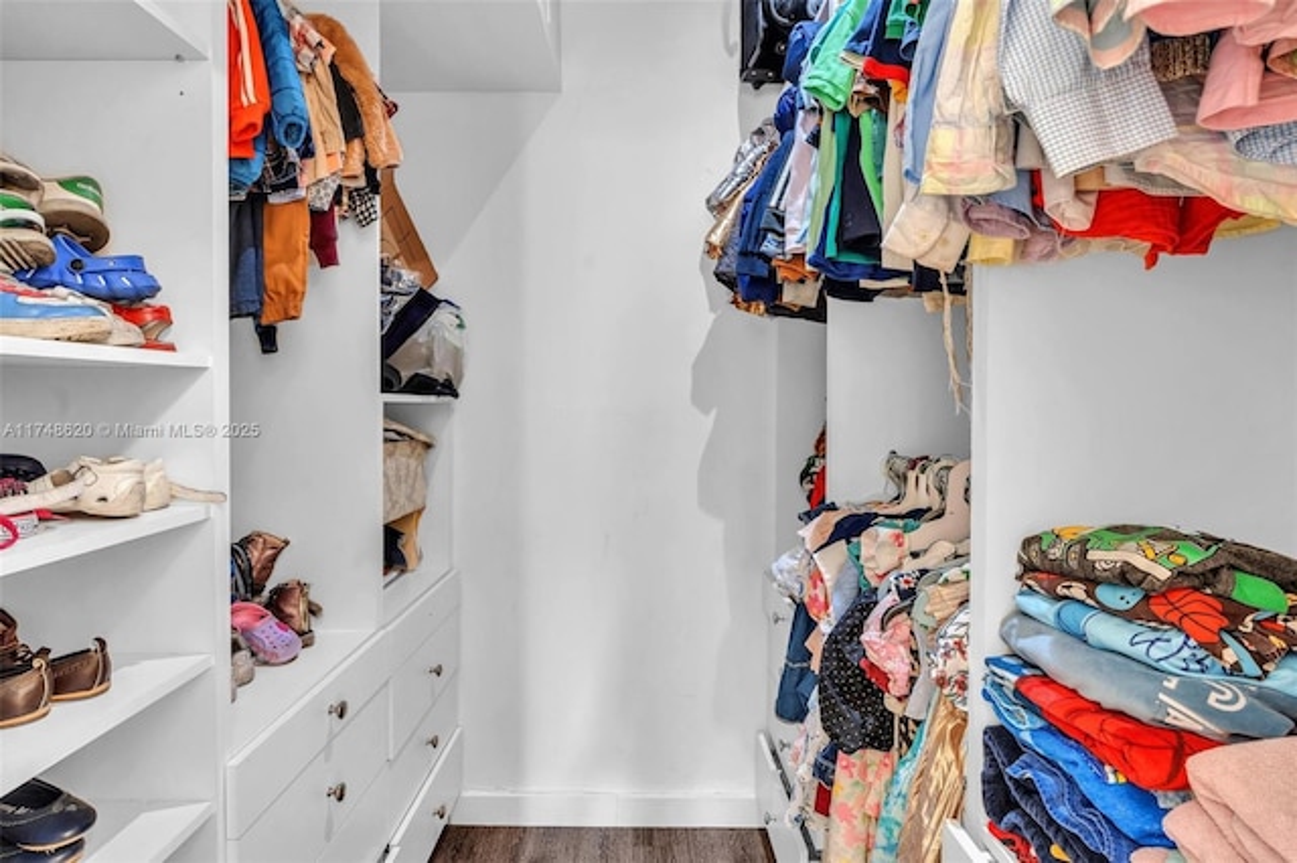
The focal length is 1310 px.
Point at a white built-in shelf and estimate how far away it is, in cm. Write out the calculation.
Position in the image: (288, 683)
Endpoints: (230, 736), (375, 576)
Size in pixels = √((375 − 230)² + (736 − 576)²) = 216 px
True size ≈ 32.5 cm
Distance = focal length × true size / size in pixels = 1310 × 32.5 / 216 = 197.1 cm
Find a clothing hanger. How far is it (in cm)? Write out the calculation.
Position in the image: (951, 515)
Endpoints: (914, 554), (971, 460)
Size in pixels = √((971 − 914)² + (554 − 460)²) = 110 px
True size ≈ 15.5 cm
Distance = focal length × true size / size in pixels = 1310 × 15.5 / 110 = 184.6 cm
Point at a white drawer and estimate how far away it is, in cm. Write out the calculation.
Position in the image: (302, 736)
Endpoints: (225, 833), (386, 643)
Size in pixels = √((386 − 225)² + (833 − 643)²) = 249 px
True size ≈ 35.3 cm
Distance = focal length × true size / size in pixels = 1310 × 35.3 / 249 = 185.7 cm
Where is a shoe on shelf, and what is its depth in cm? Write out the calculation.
Position in the image: (94, 274)
Endpoints: (17, 270), (161, 286)
Size in pixels = √((161 − 17)² + (286 − 270)²) = 145 px
True size ≈ 17.1 cm
Distance = focal length × true size / size in pixels = 1310 × 17.1 / 145 = 154.5 cm
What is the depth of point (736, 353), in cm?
280.6
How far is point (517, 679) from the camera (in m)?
2.842
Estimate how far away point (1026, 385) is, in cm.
140.7
